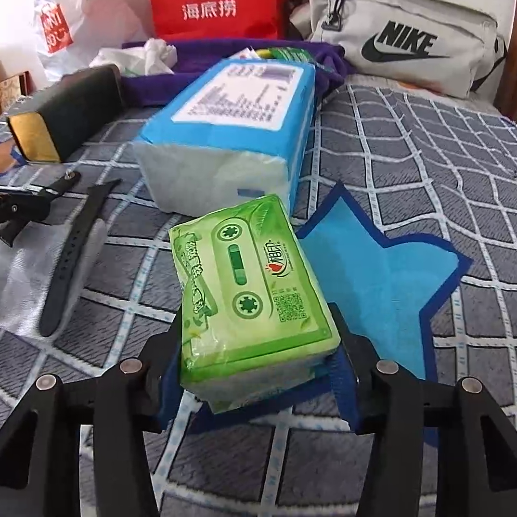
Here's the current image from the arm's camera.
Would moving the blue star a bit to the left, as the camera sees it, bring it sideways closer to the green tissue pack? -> yes
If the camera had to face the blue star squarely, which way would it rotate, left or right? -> right
